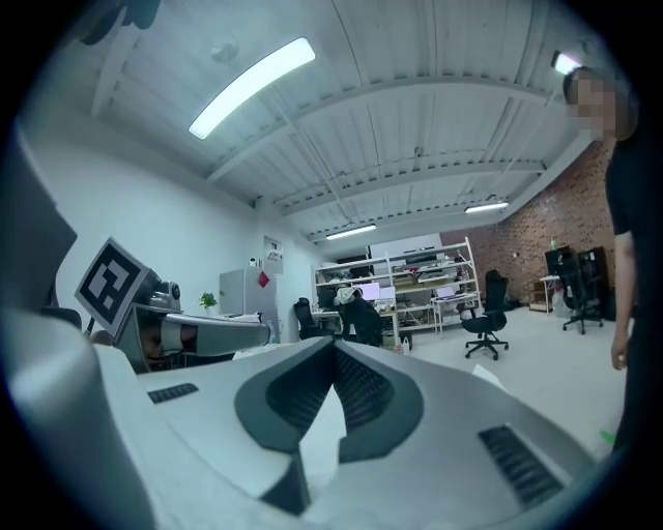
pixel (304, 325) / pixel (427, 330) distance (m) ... 2.64
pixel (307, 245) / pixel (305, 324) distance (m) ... 2.16
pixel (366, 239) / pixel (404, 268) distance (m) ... 1.35
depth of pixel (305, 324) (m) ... 2.63
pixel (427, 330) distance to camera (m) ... 2.96
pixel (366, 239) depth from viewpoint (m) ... 4.19
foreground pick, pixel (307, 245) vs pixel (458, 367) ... pixel (458, 367)
